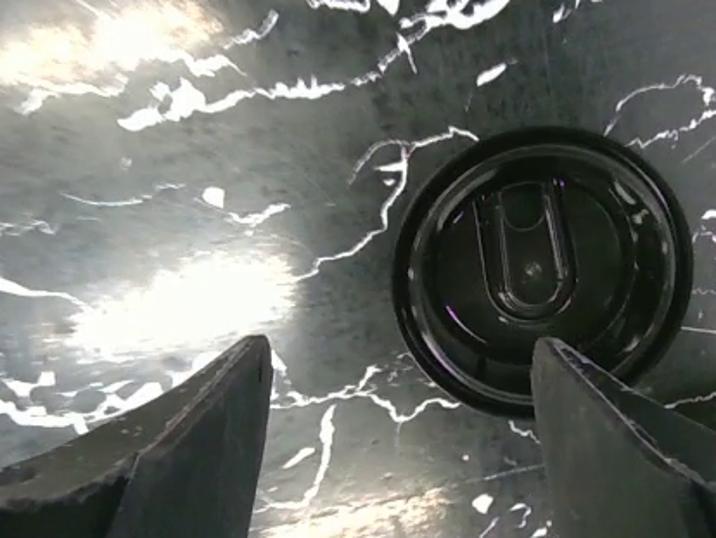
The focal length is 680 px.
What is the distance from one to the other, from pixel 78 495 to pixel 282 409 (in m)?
0.162

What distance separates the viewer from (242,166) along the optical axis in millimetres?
218

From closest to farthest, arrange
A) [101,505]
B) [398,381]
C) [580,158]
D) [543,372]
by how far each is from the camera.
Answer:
[101,505] → [543,372] → [580,158] → [398,381]

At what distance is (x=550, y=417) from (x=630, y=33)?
13.7 centimetres

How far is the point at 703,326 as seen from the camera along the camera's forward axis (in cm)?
21.8

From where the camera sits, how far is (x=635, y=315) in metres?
0.211

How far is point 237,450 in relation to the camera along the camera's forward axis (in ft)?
0.400

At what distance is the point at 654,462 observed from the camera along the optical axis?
7.7cm

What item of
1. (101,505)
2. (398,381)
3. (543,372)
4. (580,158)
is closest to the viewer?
(101,505)

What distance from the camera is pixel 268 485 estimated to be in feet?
0.765

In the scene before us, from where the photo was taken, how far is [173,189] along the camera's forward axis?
0.220 metres

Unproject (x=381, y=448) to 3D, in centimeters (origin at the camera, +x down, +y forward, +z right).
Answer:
(6.1, 22.9, 0.8)

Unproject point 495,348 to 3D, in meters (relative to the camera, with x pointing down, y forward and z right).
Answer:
(0.026, 0.219, 0.045)

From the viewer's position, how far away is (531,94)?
0.210m

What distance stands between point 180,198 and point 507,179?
104mm

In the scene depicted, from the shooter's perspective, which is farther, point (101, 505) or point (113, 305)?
point (113, 305)

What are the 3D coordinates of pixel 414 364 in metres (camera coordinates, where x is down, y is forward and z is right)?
(0.032, 0.225, 0.019)

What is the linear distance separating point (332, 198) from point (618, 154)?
91 mm

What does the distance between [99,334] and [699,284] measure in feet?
0.652

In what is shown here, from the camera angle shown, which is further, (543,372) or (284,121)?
(284,121)

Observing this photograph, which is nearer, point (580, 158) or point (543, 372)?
point (543, 372)

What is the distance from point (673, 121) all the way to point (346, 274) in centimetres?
11.6

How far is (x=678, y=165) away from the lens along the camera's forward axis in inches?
8.31
